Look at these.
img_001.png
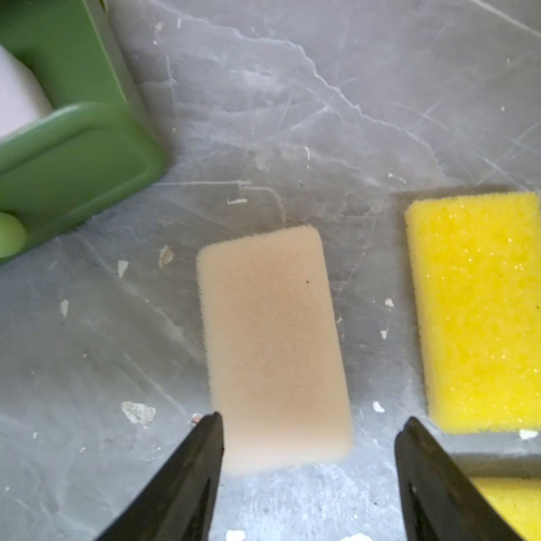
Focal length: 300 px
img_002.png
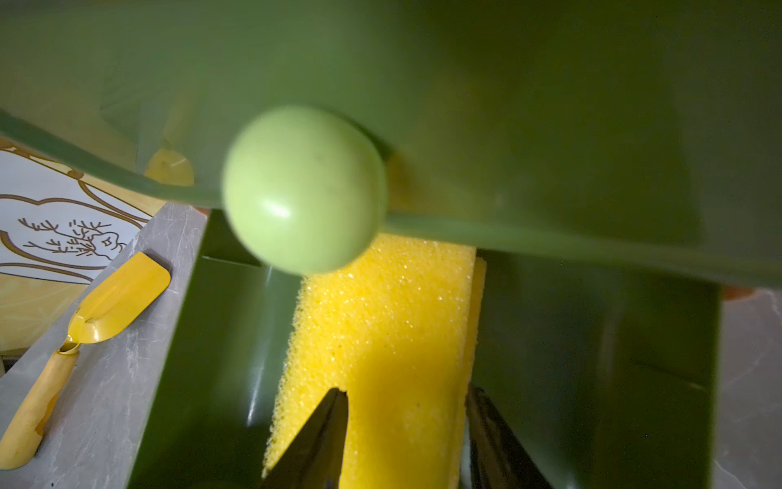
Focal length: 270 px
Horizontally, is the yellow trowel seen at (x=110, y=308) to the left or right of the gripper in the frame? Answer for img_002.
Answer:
left
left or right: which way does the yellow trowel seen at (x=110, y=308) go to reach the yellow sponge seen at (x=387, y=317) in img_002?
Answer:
right
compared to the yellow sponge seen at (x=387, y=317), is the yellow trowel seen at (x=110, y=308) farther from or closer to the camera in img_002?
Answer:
farther
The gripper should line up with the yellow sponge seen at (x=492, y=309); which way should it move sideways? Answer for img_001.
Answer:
right
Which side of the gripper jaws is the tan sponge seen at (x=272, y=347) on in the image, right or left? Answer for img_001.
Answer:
left
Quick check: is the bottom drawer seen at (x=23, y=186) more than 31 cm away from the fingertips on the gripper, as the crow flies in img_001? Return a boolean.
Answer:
false
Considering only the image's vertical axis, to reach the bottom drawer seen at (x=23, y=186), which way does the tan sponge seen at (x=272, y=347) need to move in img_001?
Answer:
up
